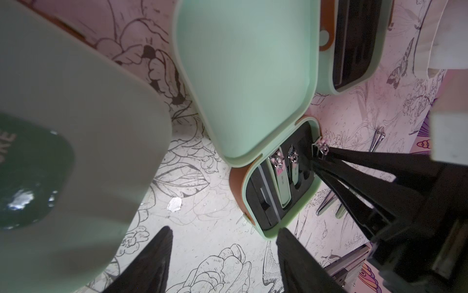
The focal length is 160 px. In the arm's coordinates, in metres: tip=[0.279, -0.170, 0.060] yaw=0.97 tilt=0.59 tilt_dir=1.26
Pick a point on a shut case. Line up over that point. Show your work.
Shut case: pixel (88, 127)
Going straight down, the gripper lands at: (194, 193)
Error right in the picture ≈ -0.053 m
Error up in the picture ≈ 0.063 m
Picture right, in the arm's axes = (cos(yaw), sin(yaw)) = (cos(0.97), sin(0.97)) = (0.565, 0.825)
Picture up, in the arm's axes = (-sin(yaw), cos(yaw)) = (-0.825, 0.565)
Move = error right * picture right + error up * picture up = -0.053 * (0.565, 0.825) + 0.063 * (-0.825, 0.565) = (-0.082, -0.008) m
Target = tip + move = (0.279, -0.170) + (-0.082, -0.008) = (0.197, -0.178) m
Length of the move = sqrt((-0.082)^2 + (-0.008)^2) = 0.082 m
Lined up before the move (within 0.02 m)? 0.082 >= 0.02, so no
